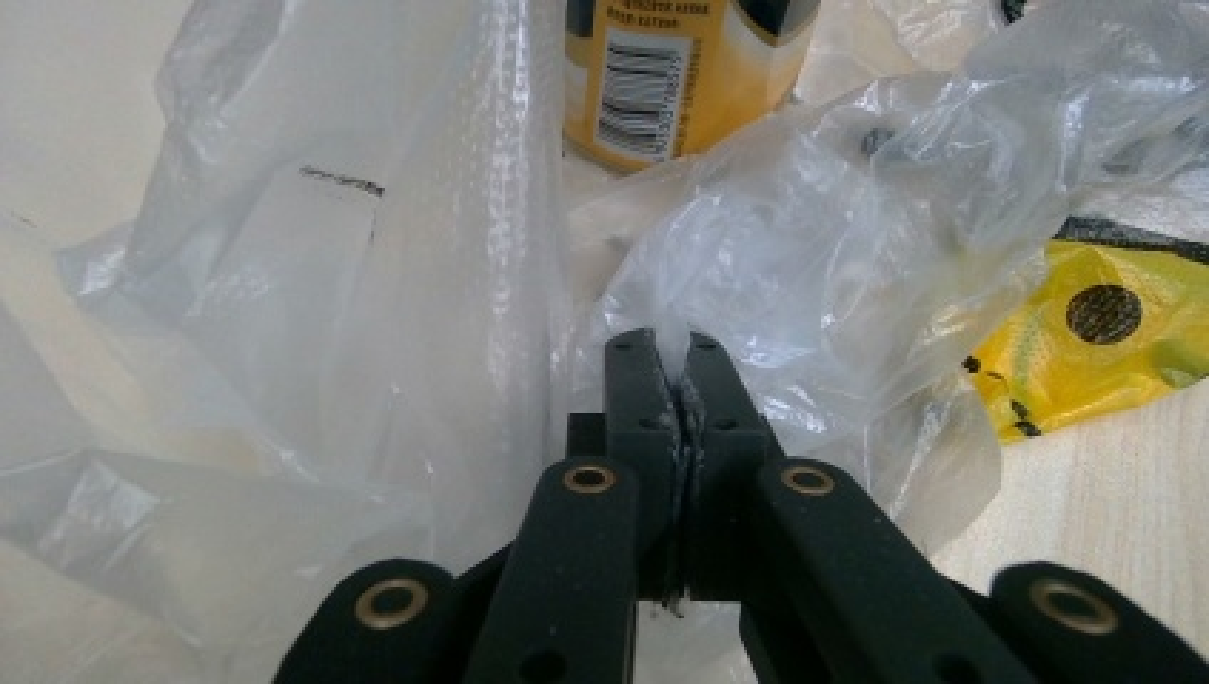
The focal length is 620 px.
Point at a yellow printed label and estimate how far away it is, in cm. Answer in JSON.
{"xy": [682, 66], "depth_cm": 11.4}
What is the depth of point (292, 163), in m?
0.139
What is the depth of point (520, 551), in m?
0.059
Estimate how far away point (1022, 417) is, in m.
0.122
